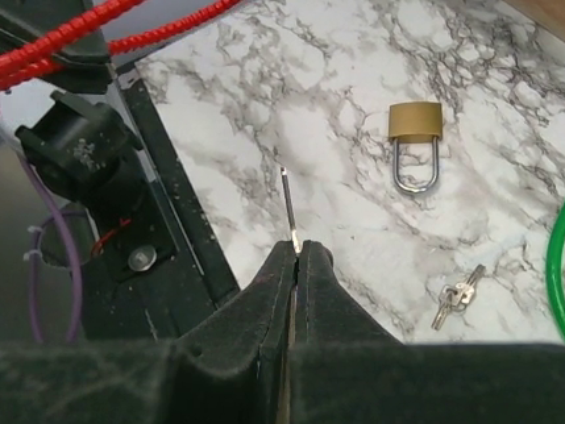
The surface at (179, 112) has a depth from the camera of 26 in.
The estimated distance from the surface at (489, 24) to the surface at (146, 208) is 18 in.
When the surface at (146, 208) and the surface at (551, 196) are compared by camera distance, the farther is the surface at (146, 208).
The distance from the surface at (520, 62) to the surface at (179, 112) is 16 in.
